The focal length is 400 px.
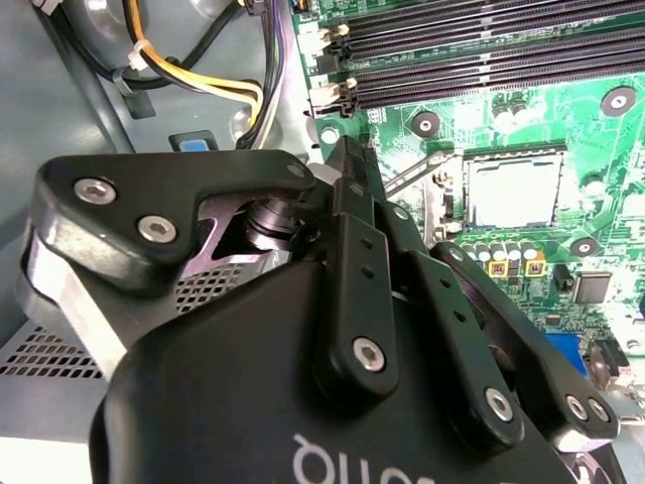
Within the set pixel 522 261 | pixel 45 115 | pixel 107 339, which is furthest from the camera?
pixel 522 261

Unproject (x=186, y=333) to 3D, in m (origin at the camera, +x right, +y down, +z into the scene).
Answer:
(-0.021, 0.015, 0.063)

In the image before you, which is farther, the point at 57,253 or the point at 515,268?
the point at 515,268

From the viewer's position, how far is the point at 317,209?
12.1 centimetres

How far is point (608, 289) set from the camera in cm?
21.6

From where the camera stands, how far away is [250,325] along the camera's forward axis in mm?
71

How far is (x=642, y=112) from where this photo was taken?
0.160 m

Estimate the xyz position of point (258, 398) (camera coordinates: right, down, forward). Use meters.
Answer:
(-0.009, 0.024, 0.060)

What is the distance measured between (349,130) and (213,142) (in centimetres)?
7.6

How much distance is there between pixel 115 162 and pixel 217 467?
0.063 metres

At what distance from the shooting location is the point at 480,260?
8.47 inches

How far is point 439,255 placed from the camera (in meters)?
0.129

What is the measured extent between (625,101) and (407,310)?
5.44 inches

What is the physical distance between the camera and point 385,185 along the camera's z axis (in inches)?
7.83

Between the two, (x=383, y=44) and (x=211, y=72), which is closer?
(x=383, y=44)

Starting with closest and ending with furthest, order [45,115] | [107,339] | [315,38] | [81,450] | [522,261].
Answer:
[107,339] < [81,450] < [315,38] < [45,115] < [522,261]

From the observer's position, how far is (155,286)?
0.073 metres

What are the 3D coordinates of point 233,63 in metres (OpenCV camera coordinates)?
(-0.041, -0.083, 0.186)

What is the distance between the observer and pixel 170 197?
3.26 inches

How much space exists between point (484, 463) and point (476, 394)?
0.037ft

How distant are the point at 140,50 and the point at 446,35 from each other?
0.361ft

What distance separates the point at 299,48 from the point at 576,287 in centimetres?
19.1

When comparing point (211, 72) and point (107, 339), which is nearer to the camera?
point (107, 339)
